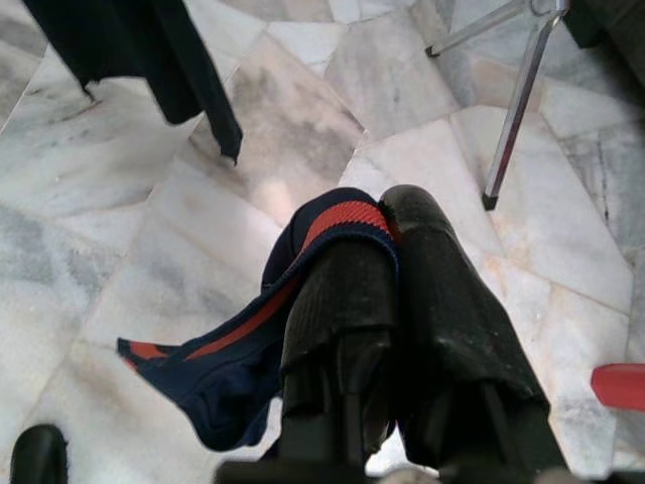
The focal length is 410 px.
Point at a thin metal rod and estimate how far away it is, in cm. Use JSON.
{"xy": [540, 32], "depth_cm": 62.2}
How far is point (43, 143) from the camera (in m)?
0.766
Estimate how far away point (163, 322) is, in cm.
68.1
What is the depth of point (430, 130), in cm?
89.0
